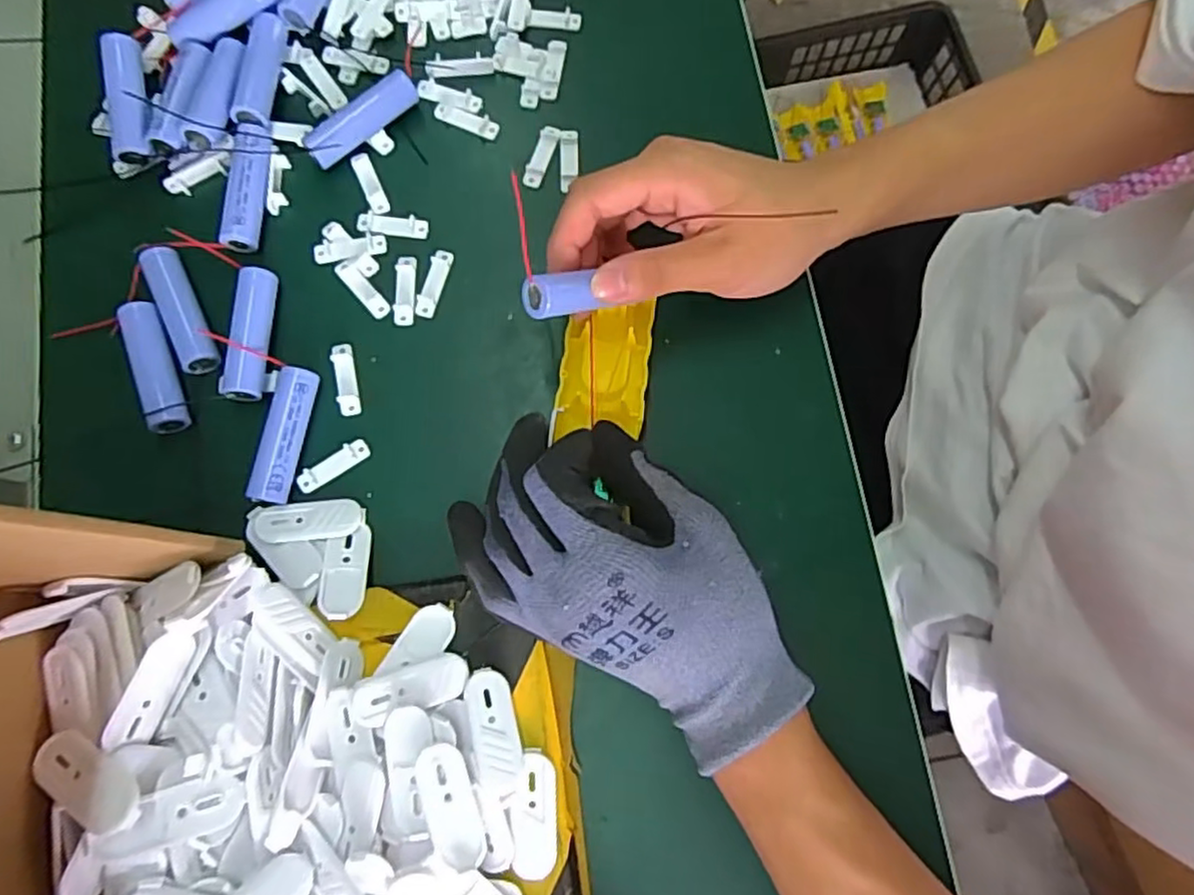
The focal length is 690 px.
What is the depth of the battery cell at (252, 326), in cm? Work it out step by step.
Endpoints: (263, 268), (239, 401)
Actual span: about 6.6 cm
Span in the image = sqrt((263 - 239)^2 + (401 - 268)^2) = 135 px
Depth = focal length * actual span / span in the image = 690 * 6.6 / 135 = 33.7 cm
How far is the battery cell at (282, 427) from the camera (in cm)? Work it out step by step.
Endpoints: (300, 368), (266, 503)
Actual span: about 6.7 cm
Span in the image = sqrt((300 - 266)^2 + (503 - 368)^2) = 139 px
Depth = focal length * actual span / span in the image = 690 * 6.7 / 139 = 33.3 cm
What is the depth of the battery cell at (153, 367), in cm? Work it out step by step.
Endpoints: (133, 301), (172, 433)
Actual span: about 6.7 cm
Span in the image = sqrt((172 - 133)^2 + (433 - 301)^2) = 138 px
Depth = focal length * actual span / span in the image = 690 * 6.7 / 138 = 33.5 cm
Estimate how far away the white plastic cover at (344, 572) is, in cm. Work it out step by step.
Endpoints: (360, 525), (347, 619)
Actual span: about 4.4 cm
Span in the image = sqrt((360 - 347)^2 + (619 - 525)^2) = 95 px
Depth = focal length * actual span / span in the image = 690 * 4.4 / 95 = 32.0 cm
